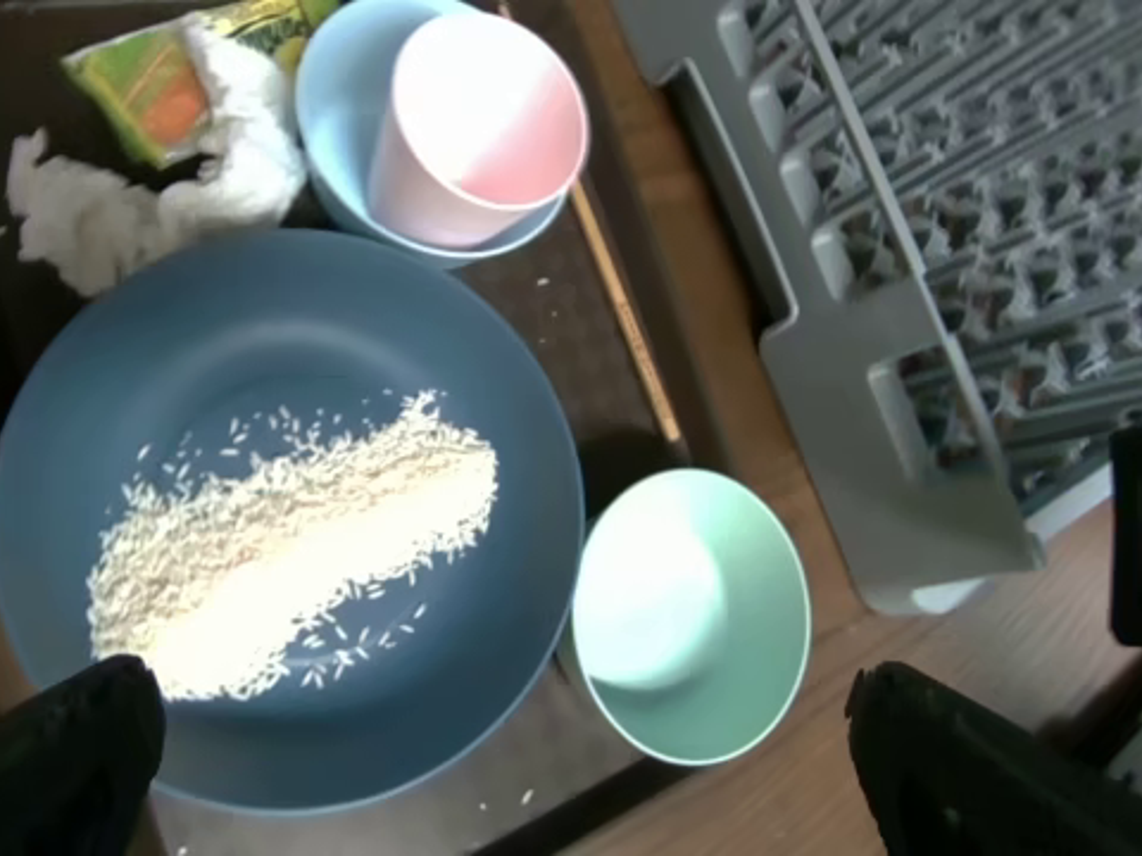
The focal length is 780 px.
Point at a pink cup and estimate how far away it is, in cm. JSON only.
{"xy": [481, 153], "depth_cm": 30.9}
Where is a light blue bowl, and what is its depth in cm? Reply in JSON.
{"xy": [360, 39], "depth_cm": 32.0}
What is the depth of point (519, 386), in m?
0.316
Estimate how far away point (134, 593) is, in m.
0.271
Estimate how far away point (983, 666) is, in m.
0.443
